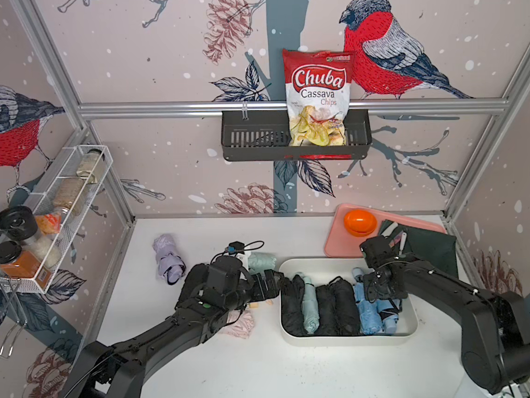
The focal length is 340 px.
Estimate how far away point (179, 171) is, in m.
1.149
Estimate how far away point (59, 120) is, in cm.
90.4
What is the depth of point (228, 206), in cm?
125.9
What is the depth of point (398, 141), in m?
1.083
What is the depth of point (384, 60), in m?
0.892
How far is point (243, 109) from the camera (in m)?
0.919
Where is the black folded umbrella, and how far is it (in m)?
(330, 312), 0.924 m
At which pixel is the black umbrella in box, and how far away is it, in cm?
(291, 306), 92.6 cm
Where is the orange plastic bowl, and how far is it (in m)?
(357, 223), 1.150 m
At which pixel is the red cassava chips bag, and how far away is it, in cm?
(319, 82), 82.7 cm
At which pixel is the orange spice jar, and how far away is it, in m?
(13, 262), 0.605 m
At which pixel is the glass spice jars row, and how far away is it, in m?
(68, 195), 0.779 m
